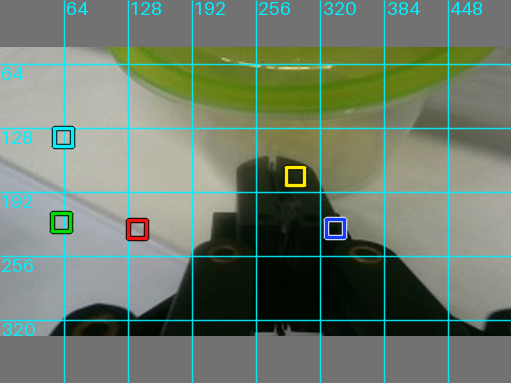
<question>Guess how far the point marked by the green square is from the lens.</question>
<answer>Approximately 161 mm</answer>
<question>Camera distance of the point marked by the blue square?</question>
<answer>Approximately 76 mm</answer>
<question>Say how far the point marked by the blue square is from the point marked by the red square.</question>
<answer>Approximately 91 mm</answer>
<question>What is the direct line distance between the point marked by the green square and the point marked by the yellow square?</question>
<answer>Approximately 115 mm</answer>
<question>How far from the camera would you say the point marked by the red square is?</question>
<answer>Approximately 145 mm</answer>
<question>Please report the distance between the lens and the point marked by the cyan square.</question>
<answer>Approximately 169 mm</answer>
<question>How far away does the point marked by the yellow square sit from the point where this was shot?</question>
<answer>Approximately 92 mm</answer>
